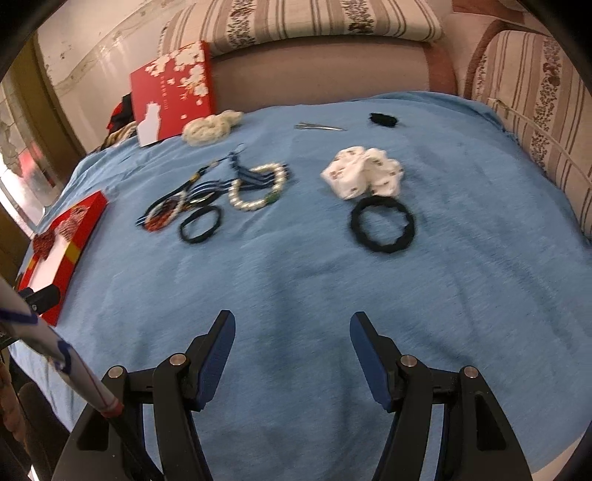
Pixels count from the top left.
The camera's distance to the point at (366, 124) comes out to 320 millimetres.
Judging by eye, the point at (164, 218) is 253 millimetres from the camera.
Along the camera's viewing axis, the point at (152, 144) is 468 millimetres out.
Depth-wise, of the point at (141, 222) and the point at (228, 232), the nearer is the point at (228, 232).
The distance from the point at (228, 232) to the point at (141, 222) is 149 millimetres.
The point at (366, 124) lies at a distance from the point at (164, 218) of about 338 millimetres.
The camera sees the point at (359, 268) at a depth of 174 millimetres.
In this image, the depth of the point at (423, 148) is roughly 256 millimetres.
